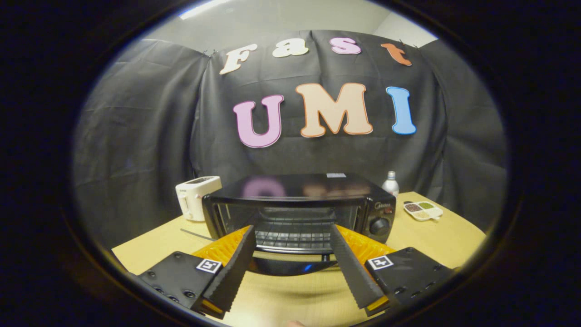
Prompt: How far is the point at column 249, row 96 from where the picture was taken?
A) 705 millimetres
B) 324 millimetres
Response: A

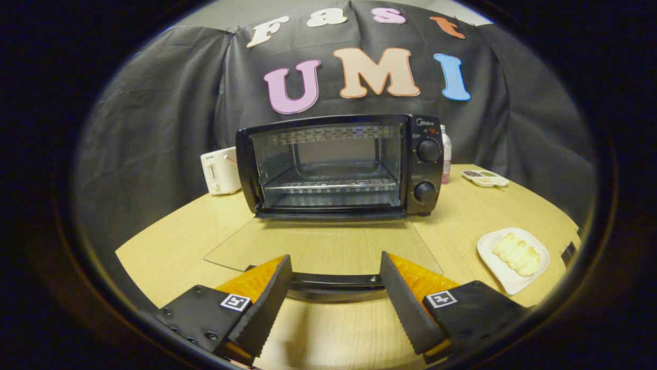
Prompt: How far is the point at column 237, row 256 from where the picture was taken?
A) 231 millimetres
B) 122 millimetres
Response: A

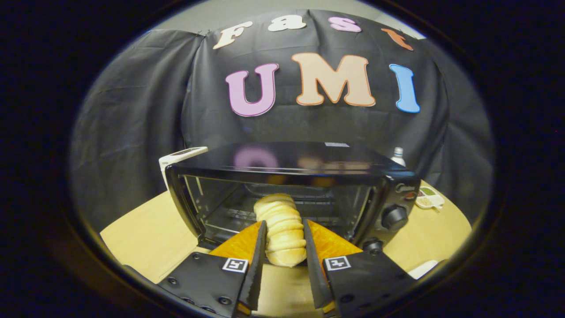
Prompt: How far is the point at column 312, row 204 from where the picture was taken?
A) 345 millimetres
B) 515 millimetres
C) 767 millimetres
Response: A

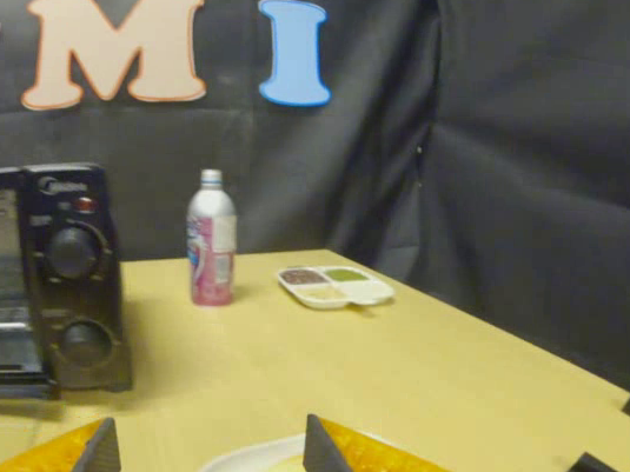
Prompt: How far is the point at column 94, row 170 from where the picture was taken?
A) 335 millimetres
B) 210 millimetres
Response: B

